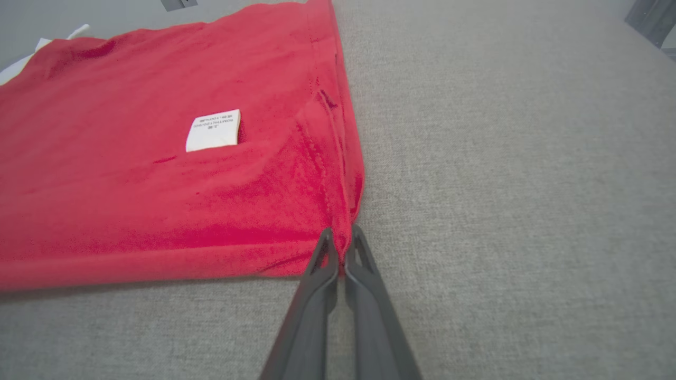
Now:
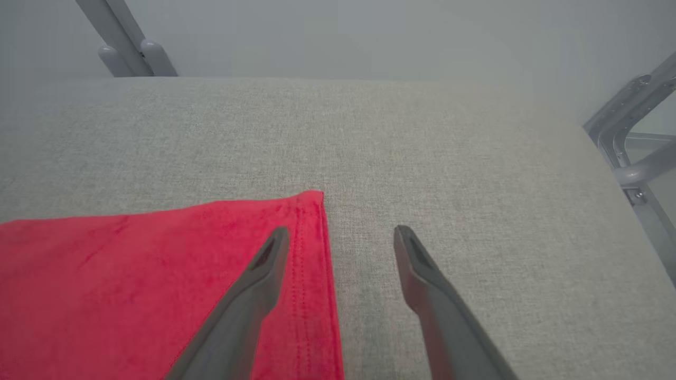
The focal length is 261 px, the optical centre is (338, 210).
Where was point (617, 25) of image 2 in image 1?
out of view
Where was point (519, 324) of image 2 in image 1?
[481, 35]
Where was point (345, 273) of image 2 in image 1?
[346, 29]
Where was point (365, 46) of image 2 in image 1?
out of view
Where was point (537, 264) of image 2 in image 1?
[498, 14]
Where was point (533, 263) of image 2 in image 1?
[495, 13]
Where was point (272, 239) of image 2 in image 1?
on the gripper
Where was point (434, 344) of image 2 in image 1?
on the gripper
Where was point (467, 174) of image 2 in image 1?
out of view
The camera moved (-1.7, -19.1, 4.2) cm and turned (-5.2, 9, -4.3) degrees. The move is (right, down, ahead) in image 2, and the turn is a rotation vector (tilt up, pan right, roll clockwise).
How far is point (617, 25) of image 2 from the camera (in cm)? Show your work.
In image 1: out of view, so can't triangulate
Estimated depth: about 39.4 cm
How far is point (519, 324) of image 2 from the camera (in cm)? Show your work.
In image 1: (481, 35)
Lens distortion: small
Corrected for the turn = (481, 35) rotated by (5.2, -9, 4.3) degrees = (452, 23)
Parallax in y = 23 - 324 = -301 px
Pixels from centre = 23 - 210 = -187 px
Depth = (focal length * move down - pixels from centre * move ahead) / parallax = (261 * (-19.1) - (-187) * 4.2) / (-301) = (-4985.1 - (-785.4)) / (-301) = -4199.7 / (-301) = 14.0 cm
